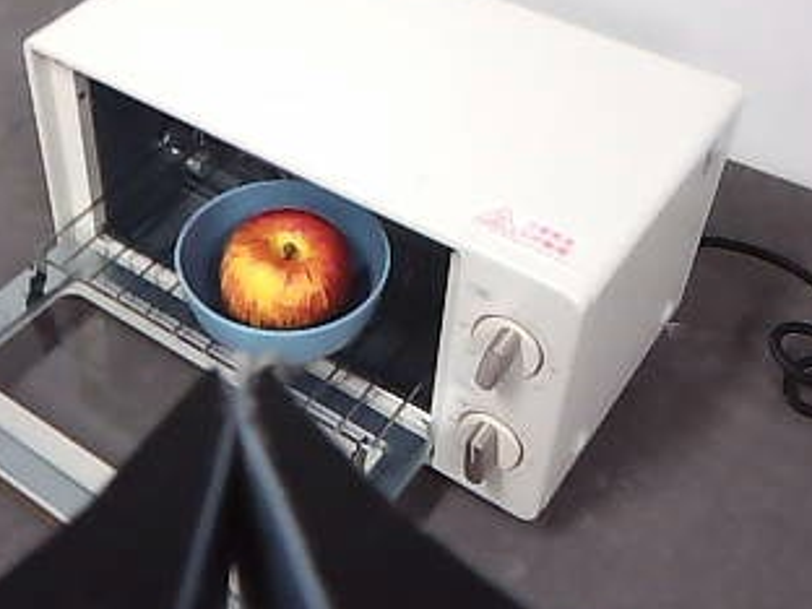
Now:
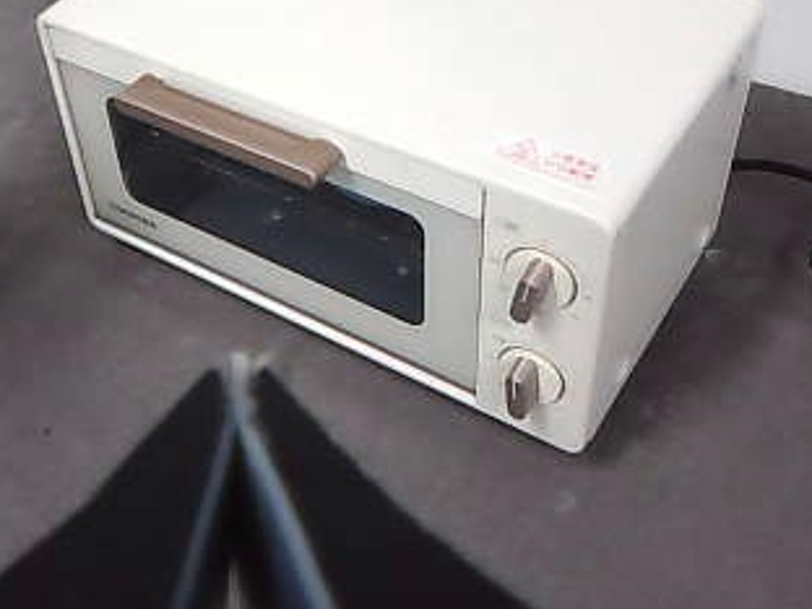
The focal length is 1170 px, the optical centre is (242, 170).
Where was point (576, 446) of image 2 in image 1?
[530, 513]
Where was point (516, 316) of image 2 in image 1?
[481, 382]
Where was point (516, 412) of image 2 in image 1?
[473, 476]
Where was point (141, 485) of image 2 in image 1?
on the gripper
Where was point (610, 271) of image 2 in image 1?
[576, 346]
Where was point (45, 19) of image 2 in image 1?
[32, 43]
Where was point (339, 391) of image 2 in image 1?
hidden
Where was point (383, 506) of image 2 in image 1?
on the gripper
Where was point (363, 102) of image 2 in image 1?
[345, 157]
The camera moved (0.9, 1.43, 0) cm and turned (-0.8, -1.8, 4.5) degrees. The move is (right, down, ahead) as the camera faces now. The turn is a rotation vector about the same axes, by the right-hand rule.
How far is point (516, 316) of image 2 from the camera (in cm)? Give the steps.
Match in image 1: (481, 382)
Lens distortion: small
Without the rotation = (481, 382) rotated by (0.8, 1.8, -4.5) degrees = (534, 346)
Parallax in y = 346 - 316 = 30 px
Pixels from centre = 346 - 170 = 176 px
Depth = (focal length * move down - pixels from centre * move ahead) / parallax = (1170 * 1.43 - 176 * 0) / 30 = (1673.1 - 0) / 30 = 1673.1 / 30 = 55.8 cm
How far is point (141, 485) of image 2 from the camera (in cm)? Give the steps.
Match in image 1: it moves with the camera, so can't triangulate
Depth: about 9.9 cm
